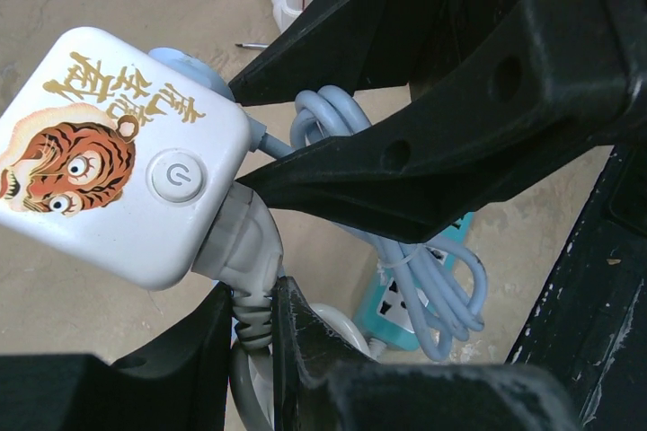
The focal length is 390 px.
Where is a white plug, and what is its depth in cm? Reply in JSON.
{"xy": [106, 161], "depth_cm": 9.4}
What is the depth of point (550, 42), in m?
0.062
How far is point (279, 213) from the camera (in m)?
0.356
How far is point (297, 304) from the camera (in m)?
0.120
